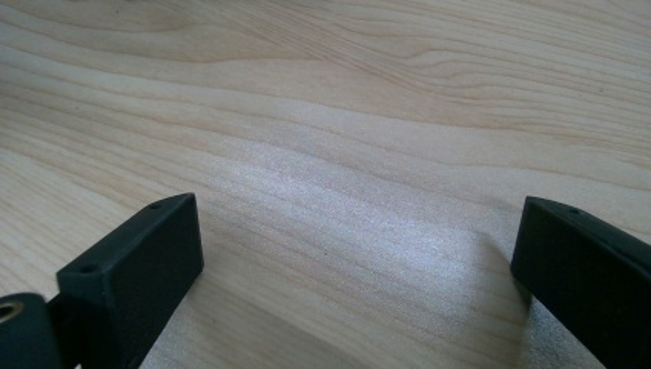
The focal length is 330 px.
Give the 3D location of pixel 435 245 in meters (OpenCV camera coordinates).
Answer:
(0.043, 0.024, 0.129)

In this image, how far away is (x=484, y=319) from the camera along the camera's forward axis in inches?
4.56

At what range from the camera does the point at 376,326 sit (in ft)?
0.377

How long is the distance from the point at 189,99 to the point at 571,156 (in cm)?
18.0

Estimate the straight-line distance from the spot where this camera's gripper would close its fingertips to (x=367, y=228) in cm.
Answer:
2.4

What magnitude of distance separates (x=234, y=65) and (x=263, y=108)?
34 mm

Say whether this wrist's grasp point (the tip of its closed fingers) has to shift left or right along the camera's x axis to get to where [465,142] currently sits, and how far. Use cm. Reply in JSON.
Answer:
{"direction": "right", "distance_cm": 5.6}

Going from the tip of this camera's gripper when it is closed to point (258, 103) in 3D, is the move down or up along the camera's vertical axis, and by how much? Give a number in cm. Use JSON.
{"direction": "up", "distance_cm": 4.5}

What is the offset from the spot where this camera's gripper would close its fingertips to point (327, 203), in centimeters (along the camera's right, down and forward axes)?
(-0.8, 0.1, 2.4)

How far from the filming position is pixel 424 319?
11.6cm

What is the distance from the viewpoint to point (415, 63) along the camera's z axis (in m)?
0.175

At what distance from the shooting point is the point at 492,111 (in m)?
0.161

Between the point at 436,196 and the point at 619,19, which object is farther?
the point at 619,19

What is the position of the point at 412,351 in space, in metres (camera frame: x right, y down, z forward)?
(0.029, 0.056, 0.112)

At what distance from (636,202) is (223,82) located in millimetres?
192

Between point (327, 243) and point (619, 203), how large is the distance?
0.402ft

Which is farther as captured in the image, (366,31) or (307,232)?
(366,31)

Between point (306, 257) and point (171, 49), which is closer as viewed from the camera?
point (306, 257)

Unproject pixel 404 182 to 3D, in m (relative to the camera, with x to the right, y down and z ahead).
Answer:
(0.034, -0.001, 0.142)

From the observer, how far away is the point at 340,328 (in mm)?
115

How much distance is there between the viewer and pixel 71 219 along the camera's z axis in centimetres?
13.6

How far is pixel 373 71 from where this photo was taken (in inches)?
6.77

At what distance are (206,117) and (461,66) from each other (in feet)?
0.433

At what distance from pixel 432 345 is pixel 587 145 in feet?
0.385

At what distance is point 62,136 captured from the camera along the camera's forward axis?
154 mm
